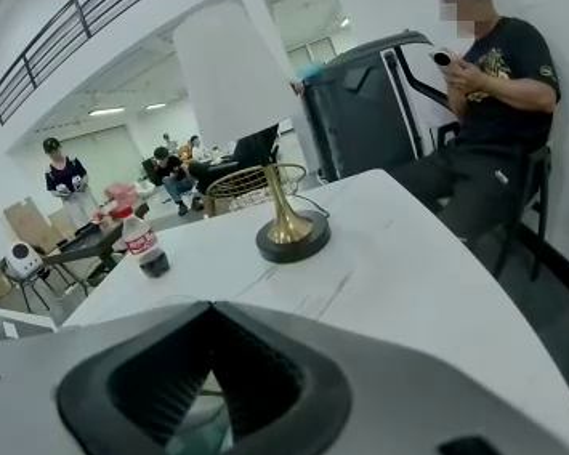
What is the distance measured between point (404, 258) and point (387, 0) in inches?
76.85

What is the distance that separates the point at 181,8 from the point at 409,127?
272.6 centimetres

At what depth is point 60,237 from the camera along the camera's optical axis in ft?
11.944

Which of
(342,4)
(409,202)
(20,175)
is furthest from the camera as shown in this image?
(20,175)

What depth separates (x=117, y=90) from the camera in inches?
133.57

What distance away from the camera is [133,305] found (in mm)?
390

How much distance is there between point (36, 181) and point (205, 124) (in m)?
5.861

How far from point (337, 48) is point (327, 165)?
5764mm

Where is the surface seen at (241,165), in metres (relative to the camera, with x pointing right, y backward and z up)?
(-0.311, -1.754, 0.459)

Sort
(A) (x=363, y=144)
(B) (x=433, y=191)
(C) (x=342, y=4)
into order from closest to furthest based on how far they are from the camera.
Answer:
(B) (x=433, y=191) → (A) (x=363, y=144) → (C) (x=342, y=4)

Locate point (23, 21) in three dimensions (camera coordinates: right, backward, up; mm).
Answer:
(-4132, -1557, 3419)

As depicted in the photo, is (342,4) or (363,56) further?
(342,4)

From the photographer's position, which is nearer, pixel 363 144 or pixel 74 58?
pixel 363 144

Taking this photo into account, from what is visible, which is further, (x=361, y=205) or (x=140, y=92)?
(x=140, y=92)

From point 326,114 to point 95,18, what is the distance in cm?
346.1

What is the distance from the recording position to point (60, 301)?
72.51 inches

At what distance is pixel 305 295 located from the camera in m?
0.330

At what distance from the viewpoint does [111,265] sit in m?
1.198

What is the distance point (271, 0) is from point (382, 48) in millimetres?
3045

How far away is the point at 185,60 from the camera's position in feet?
0.838

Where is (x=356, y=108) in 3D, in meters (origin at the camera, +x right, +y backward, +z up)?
(0.376, -1.126, 0.562)

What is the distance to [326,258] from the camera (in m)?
0.379

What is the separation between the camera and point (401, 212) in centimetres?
41.6
